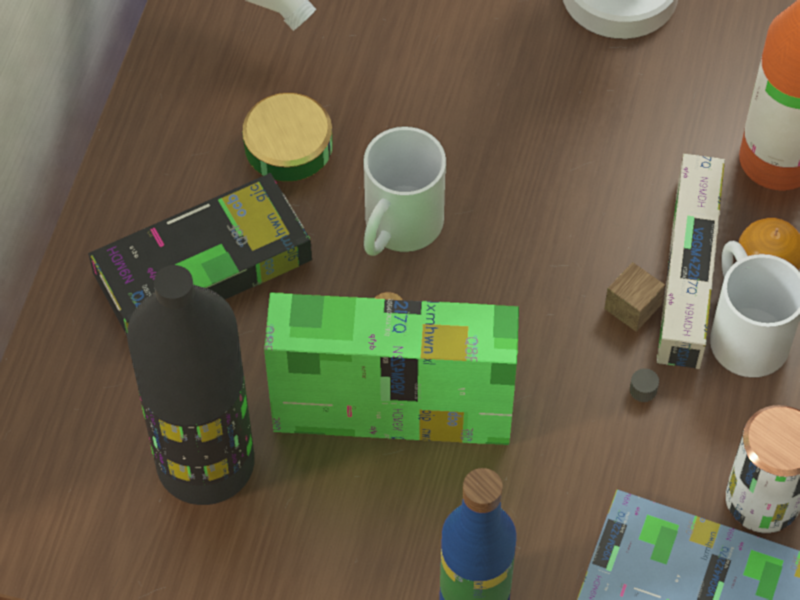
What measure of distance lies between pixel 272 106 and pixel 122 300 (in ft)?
0.827

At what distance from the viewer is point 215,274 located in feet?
6.513

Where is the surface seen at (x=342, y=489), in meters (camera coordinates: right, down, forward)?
(-0.051, 0.167, 1.918)

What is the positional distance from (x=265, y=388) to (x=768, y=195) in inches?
20.33

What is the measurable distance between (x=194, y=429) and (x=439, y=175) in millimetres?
352

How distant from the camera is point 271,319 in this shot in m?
1.828

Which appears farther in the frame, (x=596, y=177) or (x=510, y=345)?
(x=596, y=177)

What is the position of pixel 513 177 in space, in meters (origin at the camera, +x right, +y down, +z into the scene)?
(0.109, -0.117, 2.083)

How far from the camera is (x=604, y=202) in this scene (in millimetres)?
2069

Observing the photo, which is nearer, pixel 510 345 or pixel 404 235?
pixel 510 345

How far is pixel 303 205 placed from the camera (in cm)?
206.7

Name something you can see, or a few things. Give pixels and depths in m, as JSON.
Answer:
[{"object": "bottle", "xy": [478, 543], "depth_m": 1.711}, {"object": "mug", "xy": [758, 300], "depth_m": 1.992}]

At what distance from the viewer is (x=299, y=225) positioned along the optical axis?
2012 millimetres

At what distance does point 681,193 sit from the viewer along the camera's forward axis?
6.622ft

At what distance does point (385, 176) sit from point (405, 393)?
27.0cm

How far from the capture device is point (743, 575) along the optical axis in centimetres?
186.1

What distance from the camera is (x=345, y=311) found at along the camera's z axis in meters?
1.832

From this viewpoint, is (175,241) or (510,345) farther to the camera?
(175,241)
